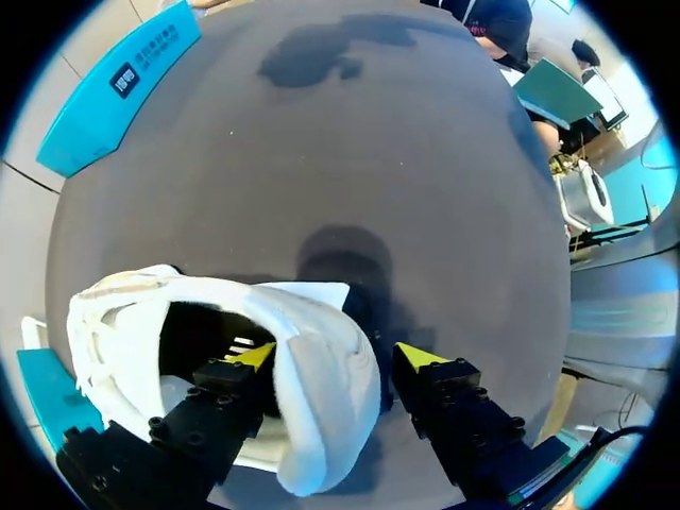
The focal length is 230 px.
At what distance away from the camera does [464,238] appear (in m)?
0.168

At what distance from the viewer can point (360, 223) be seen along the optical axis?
16.8 cm

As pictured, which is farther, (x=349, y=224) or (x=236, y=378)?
(x=349, y=224)

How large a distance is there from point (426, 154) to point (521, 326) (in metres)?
0.188

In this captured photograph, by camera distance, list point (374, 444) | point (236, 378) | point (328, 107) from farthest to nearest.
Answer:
point (328, 107) → point (374, 444) → point (236, 378)

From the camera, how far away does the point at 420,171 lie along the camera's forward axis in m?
0.176

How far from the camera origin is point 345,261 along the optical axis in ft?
0.536

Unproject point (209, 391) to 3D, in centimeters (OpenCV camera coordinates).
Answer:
(-4.3, 4.4, 5.7)

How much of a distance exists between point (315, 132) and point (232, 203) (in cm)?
9.7

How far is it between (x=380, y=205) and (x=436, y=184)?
5.7cm

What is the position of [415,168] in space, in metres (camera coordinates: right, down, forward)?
(0.068, -0.080, 0.176)

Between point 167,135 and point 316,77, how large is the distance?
0.194m

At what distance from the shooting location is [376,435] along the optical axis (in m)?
0.142

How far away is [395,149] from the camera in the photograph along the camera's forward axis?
179 millimetres

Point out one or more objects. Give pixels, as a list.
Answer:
- white shoe (318, 367)

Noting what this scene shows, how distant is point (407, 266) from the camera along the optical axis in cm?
16.4

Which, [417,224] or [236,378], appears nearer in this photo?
[236,378]

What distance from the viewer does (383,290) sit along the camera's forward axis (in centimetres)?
16.1
